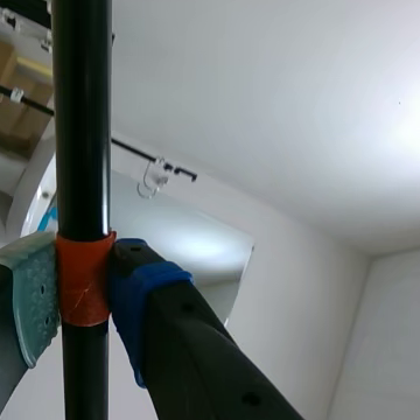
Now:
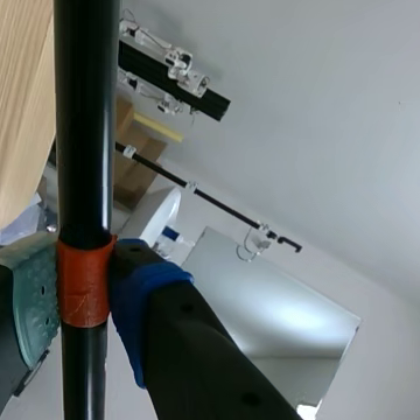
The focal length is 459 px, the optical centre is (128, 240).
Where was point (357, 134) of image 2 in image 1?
[238, 63]
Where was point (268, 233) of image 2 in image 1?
[165, 166]
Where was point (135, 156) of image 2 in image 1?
[24, 100]
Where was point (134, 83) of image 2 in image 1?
[13, 21]
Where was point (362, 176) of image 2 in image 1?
[245, 104]
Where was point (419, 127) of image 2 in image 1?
[291, 52]
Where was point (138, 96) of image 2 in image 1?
[18, 36]
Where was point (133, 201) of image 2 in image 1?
[29, 149]
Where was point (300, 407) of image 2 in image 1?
hidden
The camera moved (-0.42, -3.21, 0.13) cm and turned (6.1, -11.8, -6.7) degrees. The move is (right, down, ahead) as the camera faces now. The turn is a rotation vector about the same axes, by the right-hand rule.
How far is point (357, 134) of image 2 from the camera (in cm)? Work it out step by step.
Match in image 1: (238, 63)
Lens distortion: small
With the camera's turn undone = (238, 63) rotated by (-6.1, 11.8, 6.7) degrees = (357, 126)
Shift in y = 126 − 134 = -8 px, too small to triangulate
Depth ≈ 155.3 cm
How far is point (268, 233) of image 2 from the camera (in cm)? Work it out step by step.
Match in image 1: (165, 166)
Lens distortion: small
With the camera's turn undone = (165, 166) rotated by (-6.1, 11.8, 6.7) degrees = (268, 224)
Shift in y = 224 − 233 = -9 px, too small to triangulate
Depth ≈ 156.3 cm
